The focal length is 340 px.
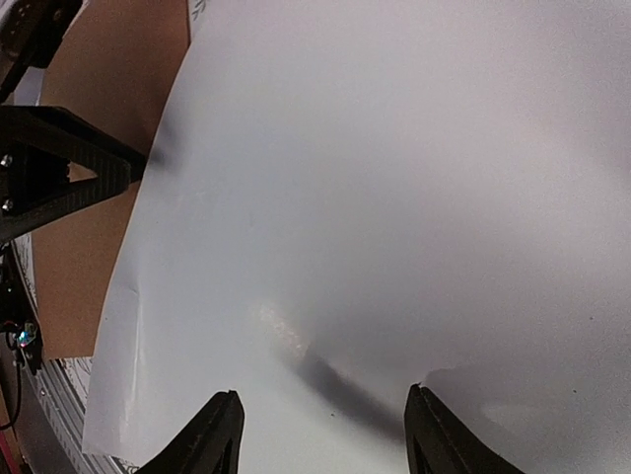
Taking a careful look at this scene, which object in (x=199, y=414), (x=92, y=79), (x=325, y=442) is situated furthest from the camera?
(x=92, y=79)

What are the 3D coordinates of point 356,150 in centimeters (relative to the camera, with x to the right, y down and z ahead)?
(1.5, -3.2, 12.6)

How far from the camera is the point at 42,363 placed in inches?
11.09

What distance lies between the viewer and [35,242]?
284 mm

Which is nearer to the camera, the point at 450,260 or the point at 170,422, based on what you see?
the point at 450,260

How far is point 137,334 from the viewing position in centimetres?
18.3

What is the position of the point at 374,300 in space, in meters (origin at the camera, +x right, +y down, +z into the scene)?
(0.021, 0.024, 0.120)

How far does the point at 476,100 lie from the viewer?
0.105 m

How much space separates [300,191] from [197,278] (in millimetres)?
69

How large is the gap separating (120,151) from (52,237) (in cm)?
17.4

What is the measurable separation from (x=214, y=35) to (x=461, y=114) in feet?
0.476

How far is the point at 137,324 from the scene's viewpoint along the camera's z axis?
0.183 meters

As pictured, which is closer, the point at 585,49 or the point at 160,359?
the point at 585,49

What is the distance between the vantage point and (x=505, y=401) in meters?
0.096

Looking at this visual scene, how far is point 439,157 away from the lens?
0.111m

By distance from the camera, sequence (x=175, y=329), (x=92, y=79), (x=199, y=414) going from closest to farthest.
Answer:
1. (x=199, y=414)
2. (x=175, y=329)
3. (x=92, y=79)

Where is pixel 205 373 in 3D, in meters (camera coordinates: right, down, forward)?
(-0.056, 0.070, 0.154)

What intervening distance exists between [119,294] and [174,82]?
0.449 ft

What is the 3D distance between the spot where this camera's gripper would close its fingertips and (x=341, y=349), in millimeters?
33

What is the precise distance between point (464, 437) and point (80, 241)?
10.93 inches

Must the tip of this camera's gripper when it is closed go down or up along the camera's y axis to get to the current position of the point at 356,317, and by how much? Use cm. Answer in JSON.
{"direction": "up", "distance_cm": 2.2}

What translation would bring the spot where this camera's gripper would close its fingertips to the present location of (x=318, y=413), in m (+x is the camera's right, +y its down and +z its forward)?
(-0.001, 0.021, 0.033)

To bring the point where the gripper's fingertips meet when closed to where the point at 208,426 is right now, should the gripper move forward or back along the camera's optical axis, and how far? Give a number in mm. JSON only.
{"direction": "back", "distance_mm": 20}

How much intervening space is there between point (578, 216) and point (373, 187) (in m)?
0.075

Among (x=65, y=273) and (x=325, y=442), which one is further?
(x=65, y=273)

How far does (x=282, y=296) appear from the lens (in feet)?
0.448

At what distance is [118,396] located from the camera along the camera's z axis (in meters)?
0.190
